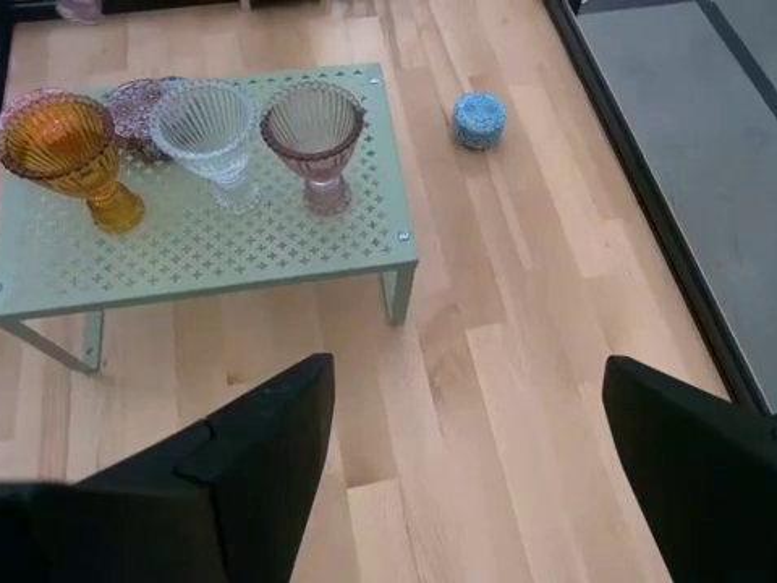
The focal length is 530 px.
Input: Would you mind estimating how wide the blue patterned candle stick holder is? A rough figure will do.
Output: Approximately 0.06 meters
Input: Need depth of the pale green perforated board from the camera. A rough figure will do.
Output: Approximately 0.39 meters
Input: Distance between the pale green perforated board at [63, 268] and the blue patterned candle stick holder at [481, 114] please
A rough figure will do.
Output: Approximately 0.44 meters
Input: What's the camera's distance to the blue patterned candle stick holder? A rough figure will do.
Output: Approximately 0.61 meters
